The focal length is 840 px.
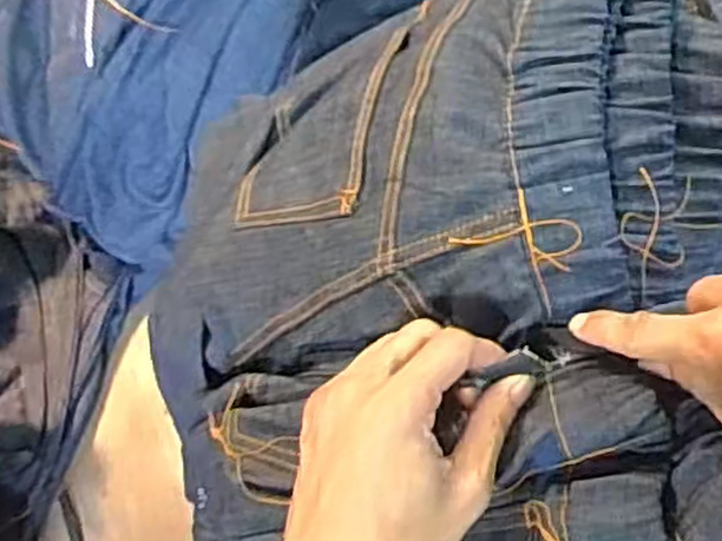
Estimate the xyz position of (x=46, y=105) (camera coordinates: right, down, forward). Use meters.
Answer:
(-0.352, -0.188, 1.100)

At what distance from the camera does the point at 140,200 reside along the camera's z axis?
1131 millimetres

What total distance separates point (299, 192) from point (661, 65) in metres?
0.221

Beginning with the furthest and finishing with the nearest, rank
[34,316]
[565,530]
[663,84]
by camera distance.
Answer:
[34,316], [663,84], [565,530]

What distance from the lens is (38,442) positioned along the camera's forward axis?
4.142 ft

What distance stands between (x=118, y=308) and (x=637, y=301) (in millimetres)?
965

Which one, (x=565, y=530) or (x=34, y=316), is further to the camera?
(x=34, y=316)

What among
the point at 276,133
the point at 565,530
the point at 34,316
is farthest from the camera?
the point at 34,316

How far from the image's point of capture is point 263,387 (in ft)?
1.616

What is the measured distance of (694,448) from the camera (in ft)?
1.211

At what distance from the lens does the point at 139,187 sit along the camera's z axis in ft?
3.649

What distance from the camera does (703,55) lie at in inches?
16.45

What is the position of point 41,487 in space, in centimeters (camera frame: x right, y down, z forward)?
(-42.4, 30.4, 125.5)

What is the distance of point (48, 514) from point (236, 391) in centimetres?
87.0

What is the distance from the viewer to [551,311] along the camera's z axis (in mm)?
398

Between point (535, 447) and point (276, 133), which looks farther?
point (276, 133)

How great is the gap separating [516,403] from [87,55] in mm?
778

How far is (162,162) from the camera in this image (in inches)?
42.77

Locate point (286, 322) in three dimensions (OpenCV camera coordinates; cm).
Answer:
(-3.9, 3.1, 49.8)

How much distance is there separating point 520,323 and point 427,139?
0.107 m

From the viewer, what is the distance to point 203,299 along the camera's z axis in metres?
0.571

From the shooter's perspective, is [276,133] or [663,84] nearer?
[663,84]

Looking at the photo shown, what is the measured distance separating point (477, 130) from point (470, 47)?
61 mm
